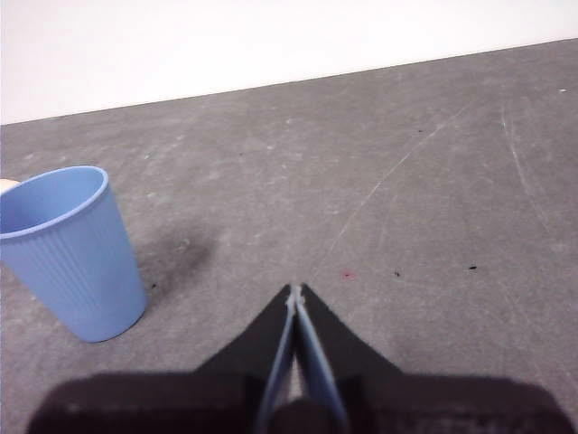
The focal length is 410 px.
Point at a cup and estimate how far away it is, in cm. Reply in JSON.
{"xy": [69, 254], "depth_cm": 23.2}
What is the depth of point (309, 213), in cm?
37.6
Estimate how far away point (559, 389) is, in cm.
20.7
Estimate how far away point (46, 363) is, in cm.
28.1
